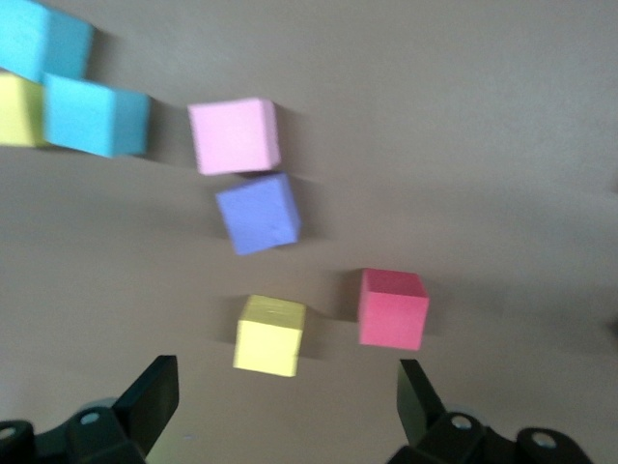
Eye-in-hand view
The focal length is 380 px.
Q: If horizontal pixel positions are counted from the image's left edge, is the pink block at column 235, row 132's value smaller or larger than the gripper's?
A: Smaller
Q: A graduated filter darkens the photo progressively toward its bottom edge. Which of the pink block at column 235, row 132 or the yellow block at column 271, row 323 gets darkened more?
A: The yellow block
